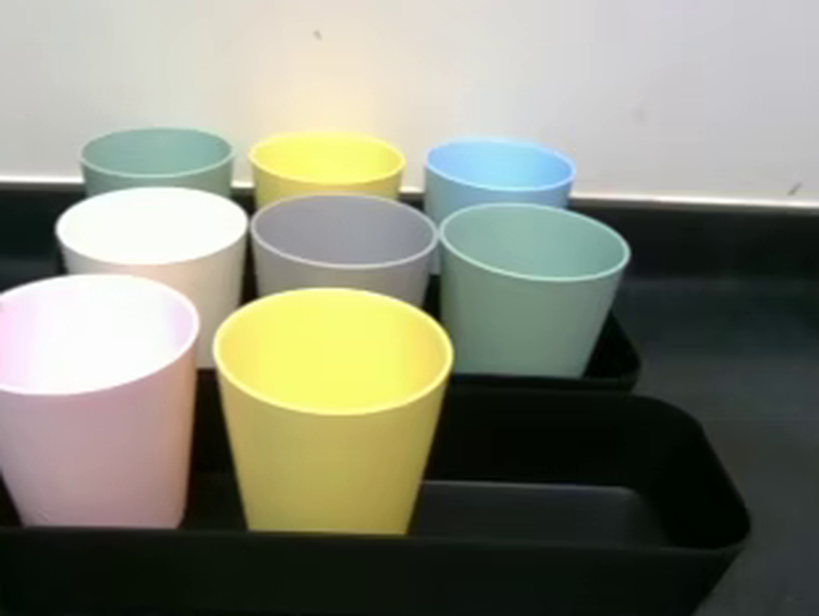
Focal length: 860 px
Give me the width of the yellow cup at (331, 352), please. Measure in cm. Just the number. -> 6
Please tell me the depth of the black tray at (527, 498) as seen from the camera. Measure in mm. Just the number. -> 348
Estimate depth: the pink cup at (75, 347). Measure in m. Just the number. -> 0.30
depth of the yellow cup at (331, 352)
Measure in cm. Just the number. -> 30
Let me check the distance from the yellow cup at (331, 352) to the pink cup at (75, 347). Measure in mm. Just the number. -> 90
